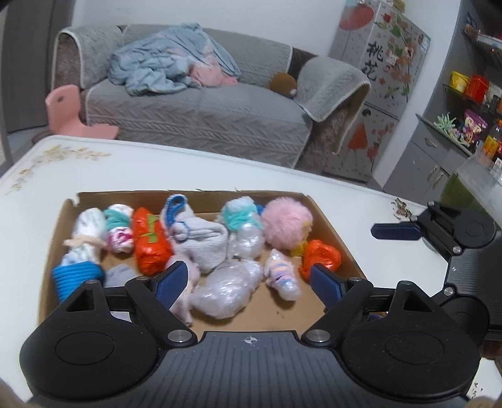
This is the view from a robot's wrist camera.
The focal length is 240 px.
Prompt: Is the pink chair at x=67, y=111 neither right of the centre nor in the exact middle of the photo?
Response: Yes

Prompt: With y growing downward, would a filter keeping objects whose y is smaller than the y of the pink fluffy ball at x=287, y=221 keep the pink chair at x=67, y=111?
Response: Yes

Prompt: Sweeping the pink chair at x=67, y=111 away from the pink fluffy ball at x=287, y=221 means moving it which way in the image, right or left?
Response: Left

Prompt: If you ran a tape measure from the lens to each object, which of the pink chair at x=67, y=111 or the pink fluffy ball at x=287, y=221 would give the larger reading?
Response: The pink chair

